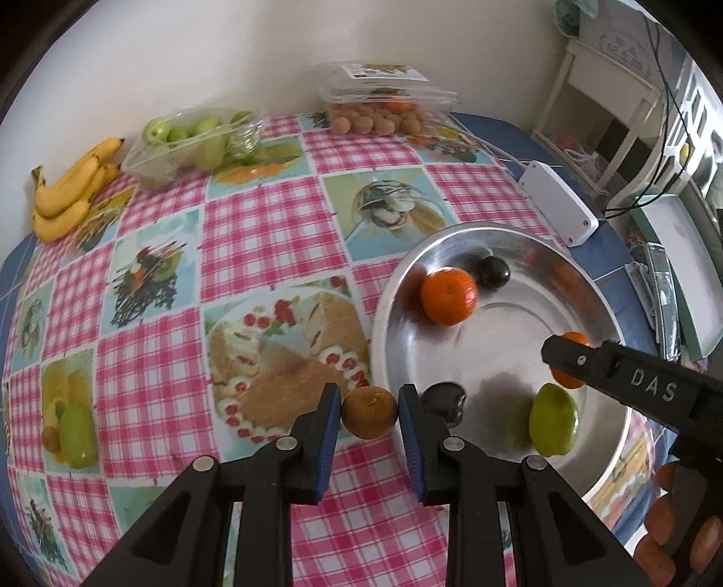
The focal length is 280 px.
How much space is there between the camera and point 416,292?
0.190 metres

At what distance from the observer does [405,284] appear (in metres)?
0.178

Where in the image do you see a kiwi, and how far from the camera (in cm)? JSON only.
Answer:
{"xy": [368, 412], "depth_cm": 10.9}

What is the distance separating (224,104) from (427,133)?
0.994 ft

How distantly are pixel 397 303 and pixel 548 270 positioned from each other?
15.9 centimetres

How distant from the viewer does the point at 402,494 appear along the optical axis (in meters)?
0.145

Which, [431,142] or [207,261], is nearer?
[207,261]

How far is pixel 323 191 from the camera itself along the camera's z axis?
0.249 meters

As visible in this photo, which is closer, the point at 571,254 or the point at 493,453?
the point at 493,453

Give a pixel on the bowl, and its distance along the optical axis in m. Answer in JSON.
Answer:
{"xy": [601, 311], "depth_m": 0.188}

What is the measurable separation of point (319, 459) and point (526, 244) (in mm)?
235

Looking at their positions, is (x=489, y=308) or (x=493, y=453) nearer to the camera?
(x=493, y=453)

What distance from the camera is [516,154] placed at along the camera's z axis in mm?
349

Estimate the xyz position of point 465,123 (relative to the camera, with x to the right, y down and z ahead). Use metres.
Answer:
(0.174, -0.340, 0.376)

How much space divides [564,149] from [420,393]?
56.5cm

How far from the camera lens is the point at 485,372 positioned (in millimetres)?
185

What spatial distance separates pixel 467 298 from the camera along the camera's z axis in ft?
0.565

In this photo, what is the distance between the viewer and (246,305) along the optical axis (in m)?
0.191

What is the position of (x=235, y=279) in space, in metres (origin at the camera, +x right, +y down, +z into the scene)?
(-0.103, -0.030, 0.200)
